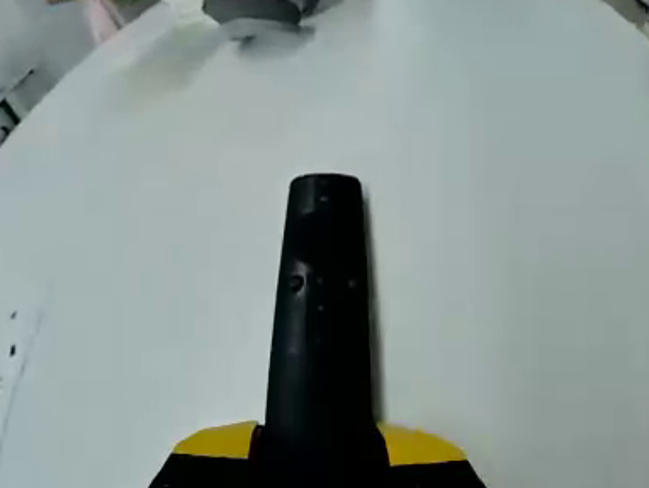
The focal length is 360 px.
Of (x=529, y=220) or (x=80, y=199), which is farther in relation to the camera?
(x=80, y=199)

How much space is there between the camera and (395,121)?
22.5 centimetres

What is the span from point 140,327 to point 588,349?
8.71 inches

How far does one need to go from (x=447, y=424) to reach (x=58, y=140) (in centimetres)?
53.9

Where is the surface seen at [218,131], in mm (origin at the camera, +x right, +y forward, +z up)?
(-84, 266, 89)

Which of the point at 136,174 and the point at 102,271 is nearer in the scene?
the point at 102,271

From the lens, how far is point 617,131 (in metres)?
0.180

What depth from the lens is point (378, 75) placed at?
264 millimetres

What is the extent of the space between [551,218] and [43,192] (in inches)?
17.92

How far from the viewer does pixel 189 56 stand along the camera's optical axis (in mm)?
403

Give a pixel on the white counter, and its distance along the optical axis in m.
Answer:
[576, 267], 0.139 m

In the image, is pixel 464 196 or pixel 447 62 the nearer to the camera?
pixel 464 196

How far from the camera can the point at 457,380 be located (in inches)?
5.04

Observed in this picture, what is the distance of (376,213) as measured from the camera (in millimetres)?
184

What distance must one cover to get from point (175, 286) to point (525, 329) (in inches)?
6.94

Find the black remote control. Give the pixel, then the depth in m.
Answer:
[320, 335], 0.120 m

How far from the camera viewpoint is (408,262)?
0.163 meters

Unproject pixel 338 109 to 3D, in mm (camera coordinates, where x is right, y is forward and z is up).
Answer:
(10, 246, 96)

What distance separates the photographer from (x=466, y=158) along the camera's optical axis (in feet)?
0.631
